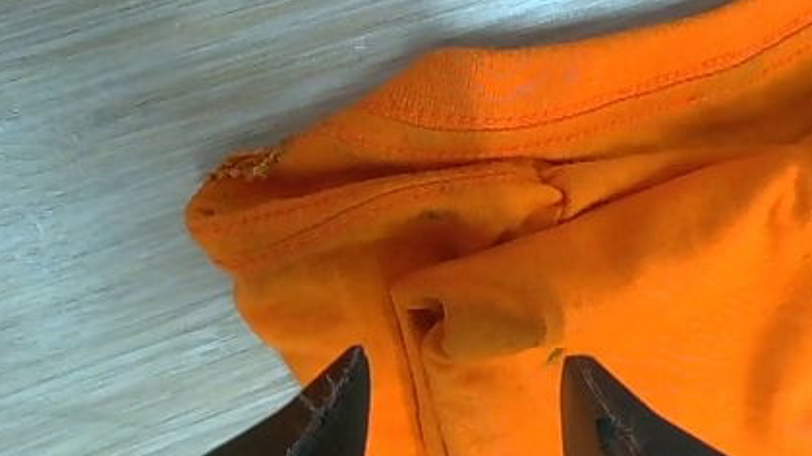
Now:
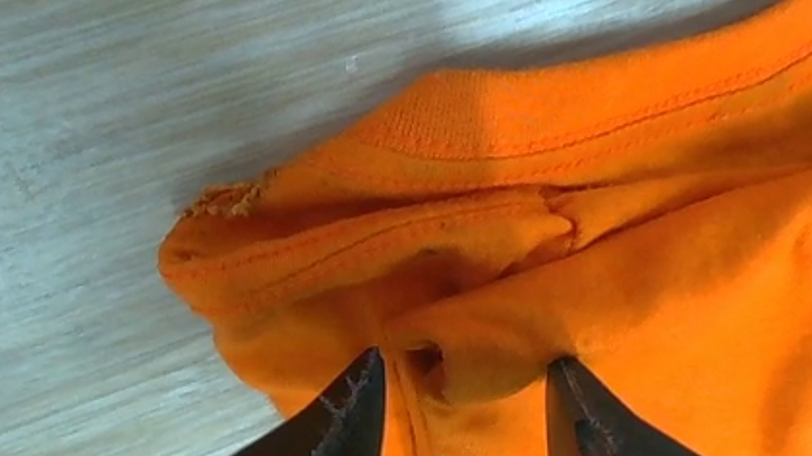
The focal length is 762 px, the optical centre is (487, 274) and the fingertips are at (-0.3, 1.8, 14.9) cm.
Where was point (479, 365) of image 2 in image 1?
[477, 323]
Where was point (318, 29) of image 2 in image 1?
[331, 11]
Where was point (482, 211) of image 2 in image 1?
[479, 178]
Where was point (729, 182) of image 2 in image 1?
[709, 159]
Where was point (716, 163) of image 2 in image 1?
[697, 141]
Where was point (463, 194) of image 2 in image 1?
[462, 163]
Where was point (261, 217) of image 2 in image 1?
[278, 180]
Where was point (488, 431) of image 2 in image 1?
[486, 386]
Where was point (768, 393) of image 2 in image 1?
[750, 360]
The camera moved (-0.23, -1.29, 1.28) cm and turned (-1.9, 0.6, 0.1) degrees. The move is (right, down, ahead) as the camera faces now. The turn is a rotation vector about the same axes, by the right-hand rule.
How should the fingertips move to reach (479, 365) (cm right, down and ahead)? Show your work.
In image 1: (477, 323)
Lens distortion: small
Corrected for the turn = (477, 323) rotated by (1.9, -0.6, -0.1) degrees = (469, 298)
Disparity in y = 298 - 365 = -67 px
Pixels from centre = 298 - 274 = 24 px
Depth = (focal length × move down - pixels from centre × move ahead) / disparity = (762 × (-1.29) - 24 × 1.28) / (-67) = (-982.98 - 30.72) / (-67) = -1013.7 / (-67) = 15.1 cm
Right of the camera = (x - centre x) × depth / focal length = (479 - 487) × 15.1 / 762 = -0.2 cm
Down from the camera = (y - centre y) × depth / focal length = (365 - 274) × 15.1 / 762 = 1.8 cm
From the fingertips = (right, down, depth) - fingertips = (-0.2, 1.8, 15.1) - (-0.3, 1.8, 14.9) = (0.1, 0.0, 0.2) cm
If I closed now, would that point be between the fingertips? yes
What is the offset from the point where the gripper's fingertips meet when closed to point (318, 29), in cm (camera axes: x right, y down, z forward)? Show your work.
In image 1: (331, 11)
Lens distortion: small
Corrected for the turn = (331, 11) rotated by (1.9, -0.6, -0.1) degrees = (320, -18)
Disparity in y = -18 - 29 = -47 px
Pixels from centre = -18 - 274 = -292 px
Depth = (focal length × move down - pixels from centre × move ahead) / disparity = (762 × (-1.29) - (-292) × 1.28) / (-47) = (-982.98 - (-373.76)) / (-47) = -609.22 / (-47) = 13.0 cm
Right of the camera = (x - centre x) × depth / focal length = (318 - 487) × 13.0 / 762 = -2.9 cm
Down from the camera = (y - centre y) × depth / focal length = (29 - 274) × 13.0 / 762 = -4.2 cm
From the fingertips = (right, down, depth) - fingertips = (-2.9, -4.2, 13.0) - (-0.3, 1.8, 14.9) = (-2.6, -6.0, -1.9) cm
If I closed now, would that point be between the fingertips? no
